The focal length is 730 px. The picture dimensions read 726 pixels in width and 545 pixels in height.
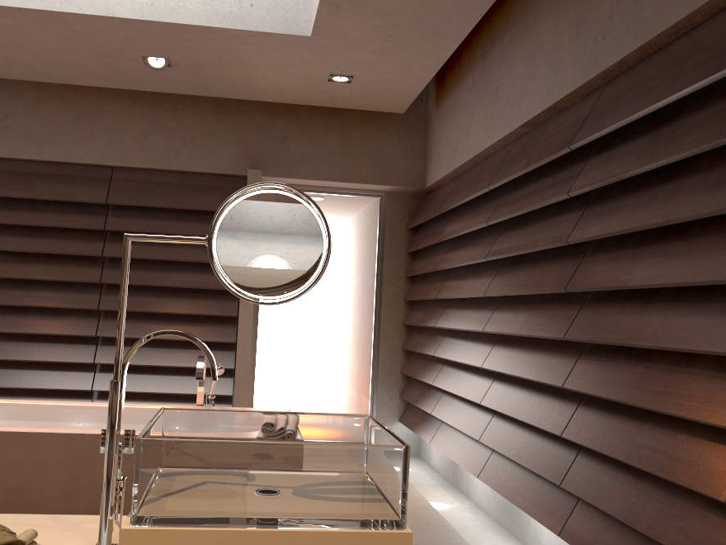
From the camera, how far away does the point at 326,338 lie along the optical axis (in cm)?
574

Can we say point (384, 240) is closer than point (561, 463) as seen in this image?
No

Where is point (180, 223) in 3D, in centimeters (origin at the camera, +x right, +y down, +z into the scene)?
(-133, -36, 528)

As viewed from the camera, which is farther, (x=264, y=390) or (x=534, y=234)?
(x=264, y=390)

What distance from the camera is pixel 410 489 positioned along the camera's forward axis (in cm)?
436

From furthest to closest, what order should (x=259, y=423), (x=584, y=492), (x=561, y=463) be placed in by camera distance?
(x=561, y=463) > (x=584, y=492) > (x=259, y=423)

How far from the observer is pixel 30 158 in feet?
17.0

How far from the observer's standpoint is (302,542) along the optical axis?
108 cm

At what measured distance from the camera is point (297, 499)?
109 cm

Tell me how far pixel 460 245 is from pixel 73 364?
2854 millimetres

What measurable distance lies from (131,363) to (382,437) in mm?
4195

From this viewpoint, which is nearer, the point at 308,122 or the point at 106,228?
the point at 106,228

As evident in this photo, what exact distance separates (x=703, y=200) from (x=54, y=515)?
1833 millimetres

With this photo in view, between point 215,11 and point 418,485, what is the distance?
10.3ft

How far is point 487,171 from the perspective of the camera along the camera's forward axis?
4.17m

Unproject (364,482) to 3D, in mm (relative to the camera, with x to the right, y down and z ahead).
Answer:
(2, 315, 1106)

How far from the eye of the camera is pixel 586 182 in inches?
110

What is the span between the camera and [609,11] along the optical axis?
9.29ft

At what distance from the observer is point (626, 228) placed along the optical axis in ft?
8.10

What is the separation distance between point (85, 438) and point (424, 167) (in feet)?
11.6

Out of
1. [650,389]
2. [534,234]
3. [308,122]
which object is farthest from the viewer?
[308,122]

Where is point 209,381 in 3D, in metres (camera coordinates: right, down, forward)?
(-1.10, 0.79, 5.27)

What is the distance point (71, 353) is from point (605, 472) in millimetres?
3814
